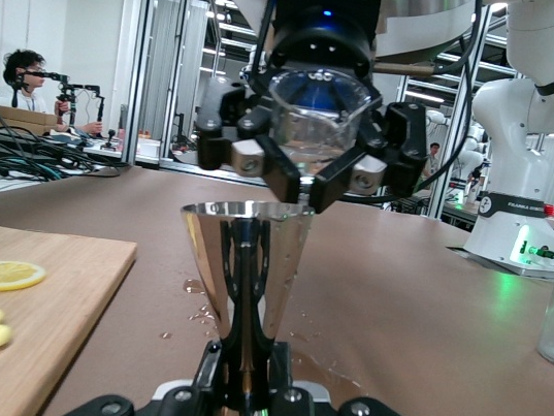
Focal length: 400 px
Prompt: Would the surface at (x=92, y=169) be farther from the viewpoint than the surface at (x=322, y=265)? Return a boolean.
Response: True

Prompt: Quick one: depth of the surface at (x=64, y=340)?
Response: The camera is 245 millimeters from the surface at (x=64, y=340).

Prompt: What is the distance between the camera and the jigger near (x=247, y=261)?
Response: It's roughly 117 millimeters from the lens.

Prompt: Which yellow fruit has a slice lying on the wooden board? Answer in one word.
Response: Lemon

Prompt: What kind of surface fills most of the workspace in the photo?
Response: It is a flat brown tabletop.

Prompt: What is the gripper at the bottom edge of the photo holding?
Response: It is holding a shiny metal jigger.

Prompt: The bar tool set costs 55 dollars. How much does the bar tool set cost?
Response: 55 dollars

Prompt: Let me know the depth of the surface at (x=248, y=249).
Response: Somewhere near 116 millimeters.

